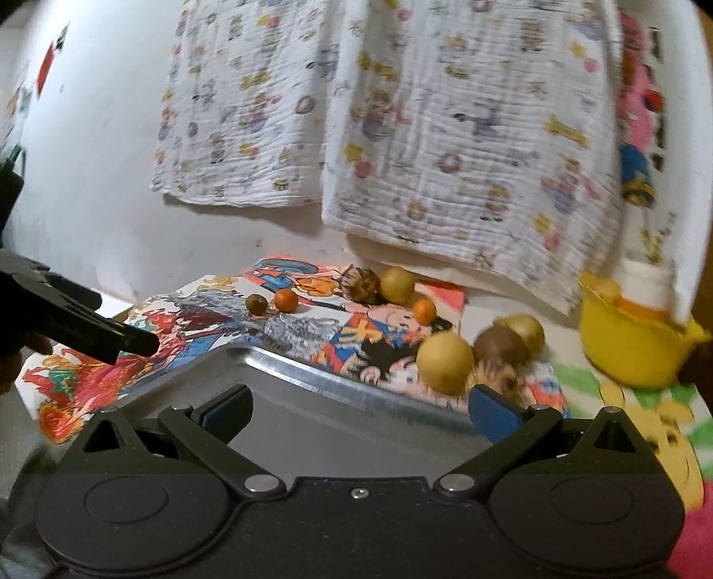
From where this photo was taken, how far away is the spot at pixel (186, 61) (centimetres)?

54.9

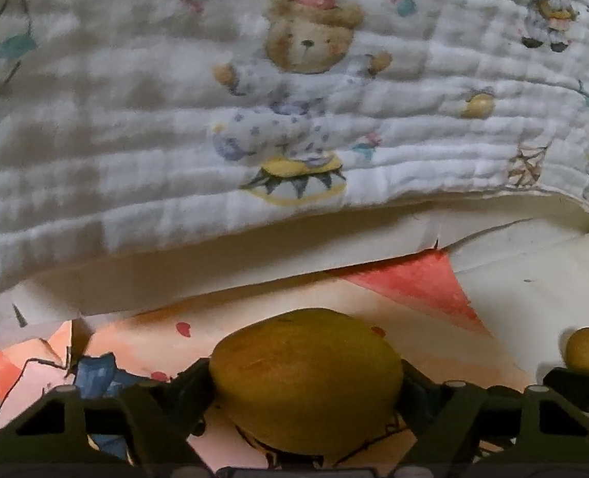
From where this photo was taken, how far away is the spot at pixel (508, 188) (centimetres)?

17.0

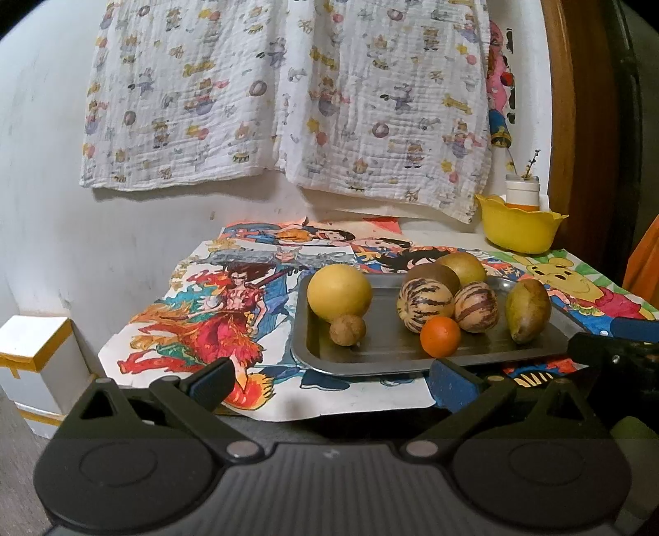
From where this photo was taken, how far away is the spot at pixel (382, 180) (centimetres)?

61.0

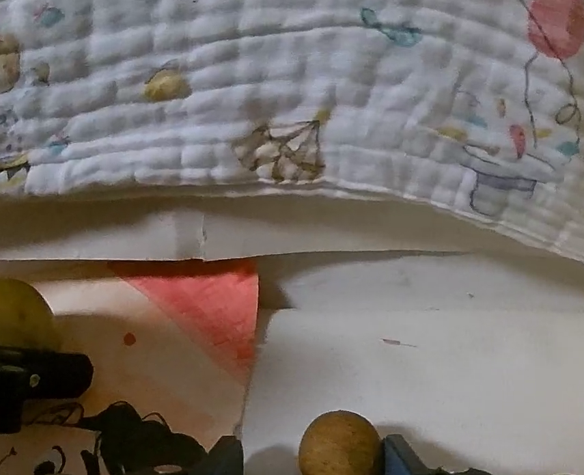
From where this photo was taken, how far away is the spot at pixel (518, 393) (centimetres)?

17.9

